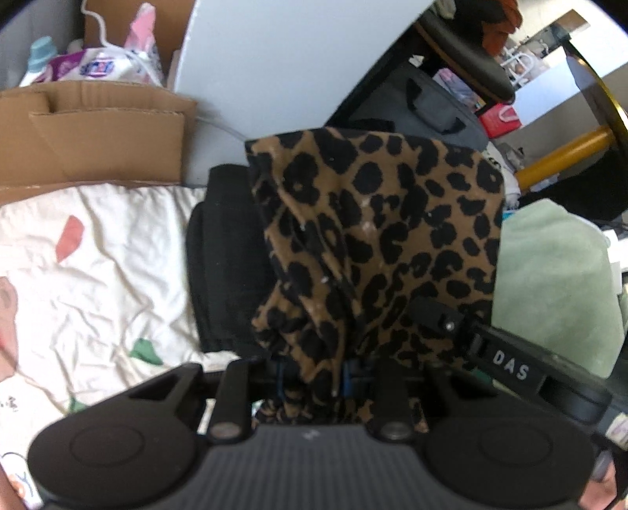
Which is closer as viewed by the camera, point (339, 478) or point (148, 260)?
point (339, 478)

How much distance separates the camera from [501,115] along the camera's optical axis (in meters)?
1.28

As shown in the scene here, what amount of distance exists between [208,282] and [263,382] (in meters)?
0.34

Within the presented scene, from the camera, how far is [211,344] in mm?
393

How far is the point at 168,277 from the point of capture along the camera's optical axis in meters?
0.40

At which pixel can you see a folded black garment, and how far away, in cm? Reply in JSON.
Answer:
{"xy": [224, 267], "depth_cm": 41.6}

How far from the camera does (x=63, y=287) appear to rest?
1.050ft

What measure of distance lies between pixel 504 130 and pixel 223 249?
180.5cm

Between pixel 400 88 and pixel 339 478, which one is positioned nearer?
pixel 339 478

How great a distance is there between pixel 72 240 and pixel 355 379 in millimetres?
472

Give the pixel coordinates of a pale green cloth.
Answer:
(550, 283)

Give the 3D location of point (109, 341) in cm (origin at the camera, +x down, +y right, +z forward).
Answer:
(9.7, -29.4, 33.8)

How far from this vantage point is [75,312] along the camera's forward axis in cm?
32.2

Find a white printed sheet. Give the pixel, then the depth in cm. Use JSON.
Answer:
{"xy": [98, 271], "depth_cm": 34.9}

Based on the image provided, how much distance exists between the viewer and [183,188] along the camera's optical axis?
0.44m

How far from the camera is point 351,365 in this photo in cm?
10.6

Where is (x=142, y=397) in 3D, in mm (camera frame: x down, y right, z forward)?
(37, -51, 71)

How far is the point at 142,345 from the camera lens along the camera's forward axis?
0.36 meters

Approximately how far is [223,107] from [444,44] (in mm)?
420

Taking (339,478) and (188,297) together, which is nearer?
(339,478)

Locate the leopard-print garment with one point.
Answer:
(377, 243)
